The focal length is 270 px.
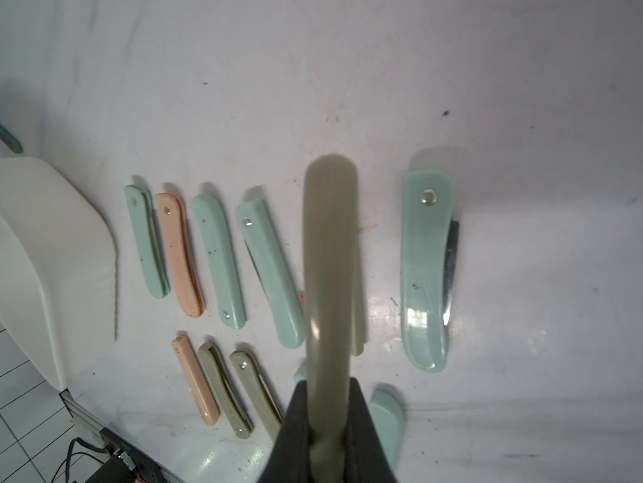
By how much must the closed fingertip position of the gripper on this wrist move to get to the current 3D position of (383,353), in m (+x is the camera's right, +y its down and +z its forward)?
(0.035, 0.012, 0.066)

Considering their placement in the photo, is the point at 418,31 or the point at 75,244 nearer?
the point at 418,31

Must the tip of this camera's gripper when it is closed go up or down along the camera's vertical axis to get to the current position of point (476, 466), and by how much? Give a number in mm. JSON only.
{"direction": "down", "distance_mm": 72}

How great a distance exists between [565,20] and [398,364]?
15.6 cm

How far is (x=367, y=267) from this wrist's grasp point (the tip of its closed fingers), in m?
0.068

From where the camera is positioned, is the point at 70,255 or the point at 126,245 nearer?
the point at 70,255

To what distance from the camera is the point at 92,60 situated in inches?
7.97

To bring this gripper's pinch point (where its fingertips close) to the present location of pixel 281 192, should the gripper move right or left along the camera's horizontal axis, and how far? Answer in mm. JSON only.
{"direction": "left", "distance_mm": 25}

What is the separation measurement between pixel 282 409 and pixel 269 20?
9.98 inches

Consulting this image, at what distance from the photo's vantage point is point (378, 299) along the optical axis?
15.0 centimetres

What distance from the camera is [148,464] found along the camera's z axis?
1.565 ft

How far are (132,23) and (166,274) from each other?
0.175m

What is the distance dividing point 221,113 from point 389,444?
0.722 feet

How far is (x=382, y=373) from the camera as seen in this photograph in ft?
0.547

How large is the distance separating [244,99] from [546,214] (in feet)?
0.498

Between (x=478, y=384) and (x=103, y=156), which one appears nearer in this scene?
(x=478, y=384)

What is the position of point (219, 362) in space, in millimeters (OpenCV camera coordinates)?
(-93, 102, 248)

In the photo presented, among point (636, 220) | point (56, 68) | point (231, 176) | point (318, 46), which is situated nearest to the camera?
point (636, 220)

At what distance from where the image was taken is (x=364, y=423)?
7.2 centimetres

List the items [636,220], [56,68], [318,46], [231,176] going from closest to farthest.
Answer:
[636,220] → [318,46] → [231,176] → [56,68]

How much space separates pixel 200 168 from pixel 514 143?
0.176m

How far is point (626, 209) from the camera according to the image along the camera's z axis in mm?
92

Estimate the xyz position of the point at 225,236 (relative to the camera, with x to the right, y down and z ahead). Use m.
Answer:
(-0.066, -0.003, 0.186)

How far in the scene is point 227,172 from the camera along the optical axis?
0.173 m

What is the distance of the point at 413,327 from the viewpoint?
13.5 cm

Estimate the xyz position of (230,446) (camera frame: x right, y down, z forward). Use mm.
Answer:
(-102, 217, 308)

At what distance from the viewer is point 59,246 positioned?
22.7cm
